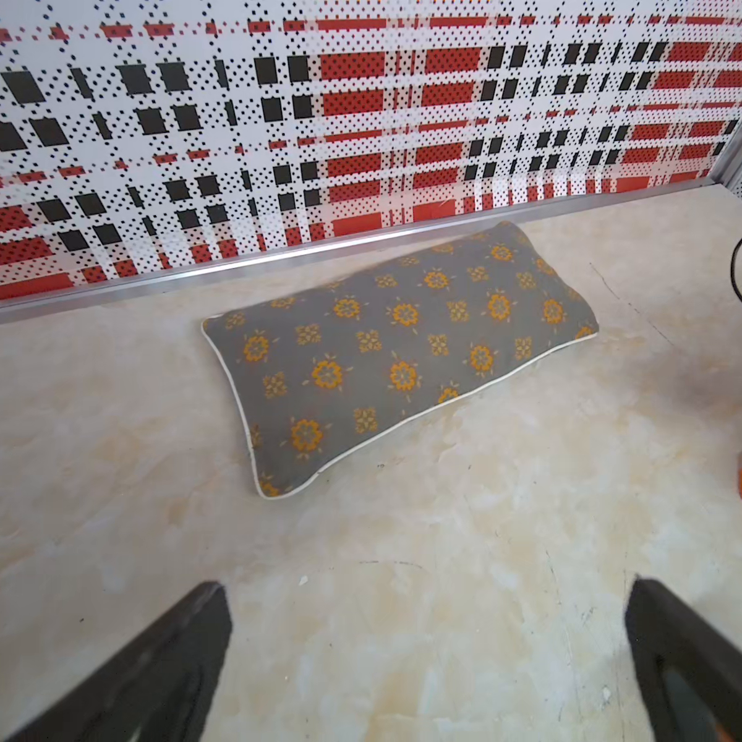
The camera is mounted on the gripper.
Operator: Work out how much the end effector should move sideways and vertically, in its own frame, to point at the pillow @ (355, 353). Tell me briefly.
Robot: Shift 5.9cm left and 6.1cm down.
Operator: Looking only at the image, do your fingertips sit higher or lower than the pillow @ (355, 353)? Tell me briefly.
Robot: The fingertips are lower in the image.
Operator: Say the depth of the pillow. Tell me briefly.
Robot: Looking through the camera, the pillow is about 35.0cm away.
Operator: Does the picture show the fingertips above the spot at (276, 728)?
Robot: Yes.
